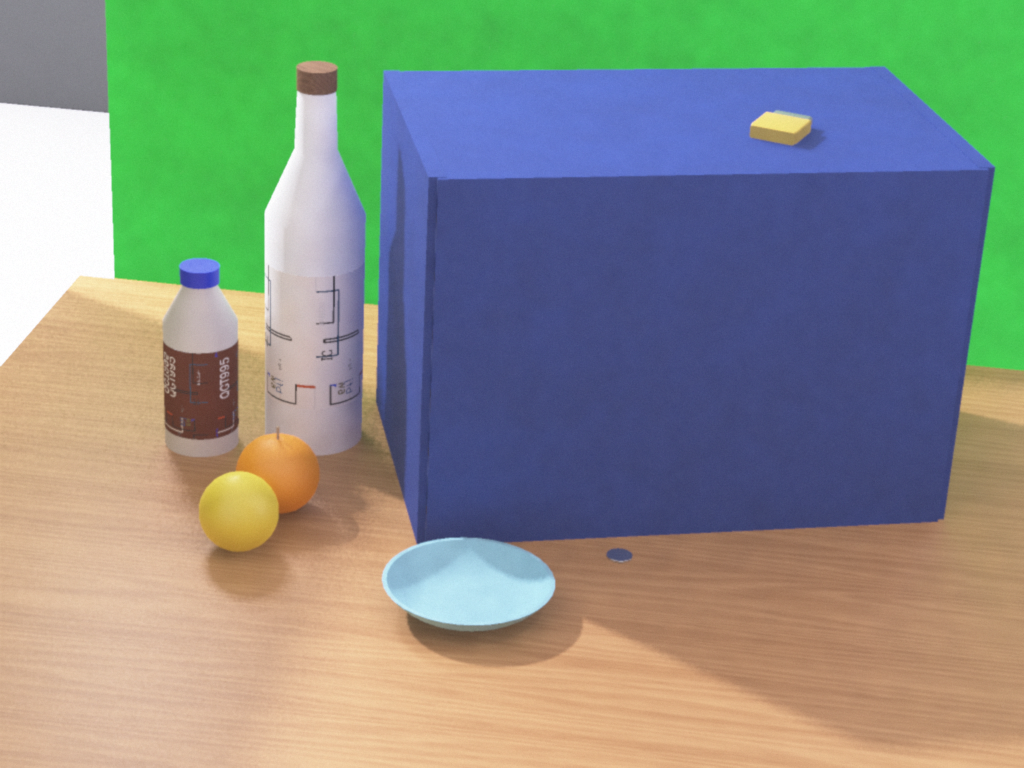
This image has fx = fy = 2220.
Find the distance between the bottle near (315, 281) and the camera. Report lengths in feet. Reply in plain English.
The distance from the camera to the bottle near (315, 281) comes out to 5.5 ft.
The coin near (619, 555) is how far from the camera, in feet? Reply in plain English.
In camera coordinates, the coin near (619, 555) has a depth of 5.3 ft.
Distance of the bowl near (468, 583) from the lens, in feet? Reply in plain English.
The depth of the bowl near (468, 583) is 5.1 ft.
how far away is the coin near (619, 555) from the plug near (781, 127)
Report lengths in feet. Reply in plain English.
Measured point to point, the plug near (781, 127) and the coin near (619, 555) are 1.1 ft apart.
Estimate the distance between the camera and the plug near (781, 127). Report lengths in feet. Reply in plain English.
The plug near (781, 127) has a depth from the camera of 5.2 ft.
